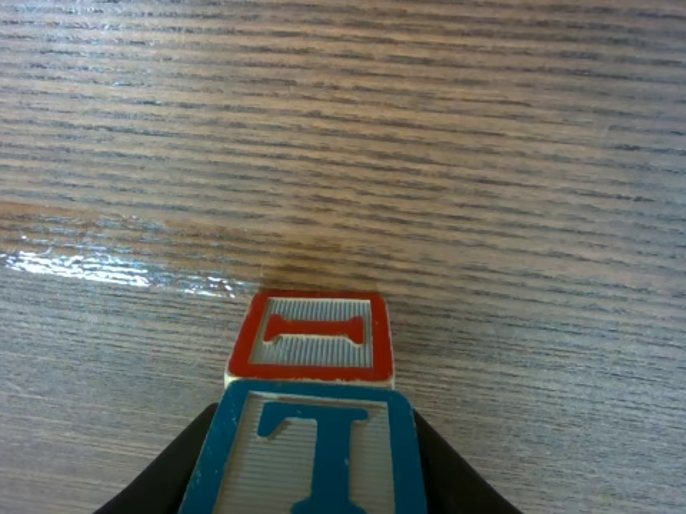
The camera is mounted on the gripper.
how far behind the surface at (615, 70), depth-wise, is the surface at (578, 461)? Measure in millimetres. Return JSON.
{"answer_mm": 41}
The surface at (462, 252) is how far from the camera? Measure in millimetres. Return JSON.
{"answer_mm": 100}
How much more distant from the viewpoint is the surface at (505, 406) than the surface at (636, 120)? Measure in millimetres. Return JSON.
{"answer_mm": 31}
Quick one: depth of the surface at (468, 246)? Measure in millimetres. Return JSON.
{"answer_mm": 100}
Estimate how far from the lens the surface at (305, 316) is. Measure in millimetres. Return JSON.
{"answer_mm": 95}
